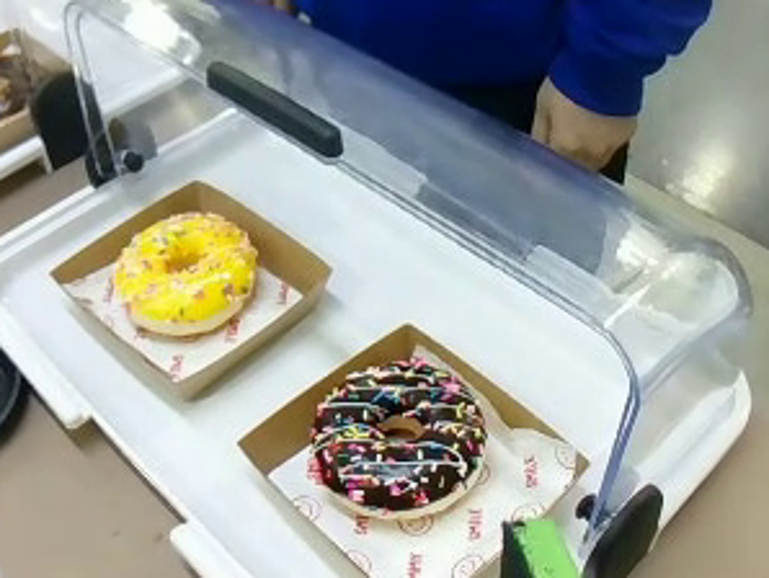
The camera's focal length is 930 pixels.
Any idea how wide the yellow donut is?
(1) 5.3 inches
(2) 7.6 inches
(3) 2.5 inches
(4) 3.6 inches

4

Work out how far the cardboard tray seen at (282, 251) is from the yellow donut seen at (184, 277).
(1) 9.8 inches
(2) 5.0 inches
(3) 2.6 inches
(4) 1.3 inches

3

